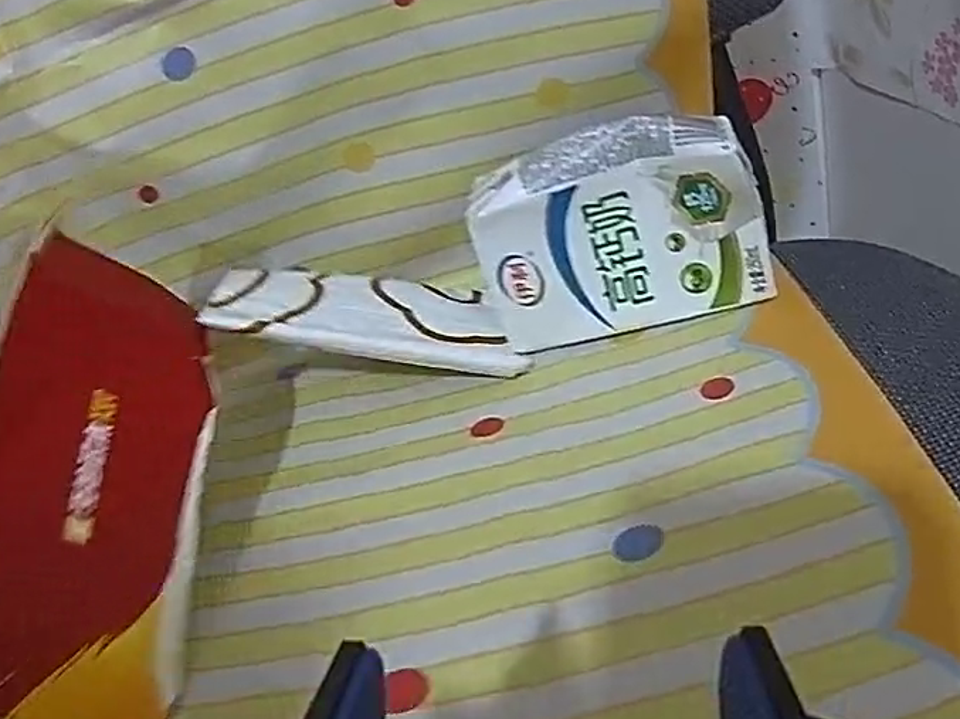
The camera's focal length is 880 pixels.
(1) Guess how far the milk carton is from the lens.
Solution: 31.2cm
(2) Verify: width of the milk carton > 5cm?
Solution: yes
